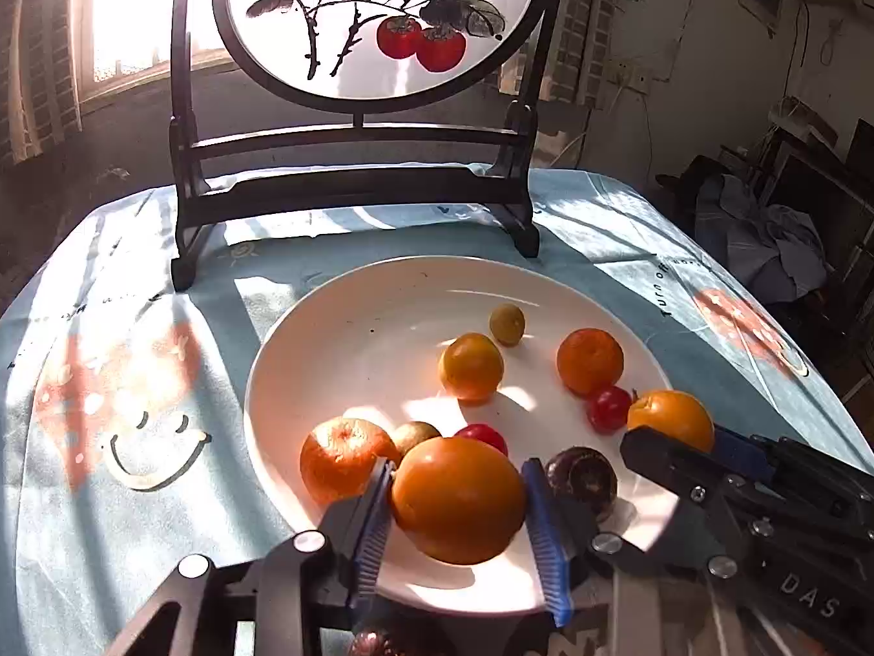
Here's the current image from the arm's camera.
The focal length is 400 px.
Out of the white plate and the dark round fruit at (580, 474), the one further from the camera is the white plate.
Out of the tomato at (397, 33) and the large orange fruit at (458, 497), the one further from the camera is the tomato.
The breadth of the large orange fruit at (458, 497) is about 0.04 m.
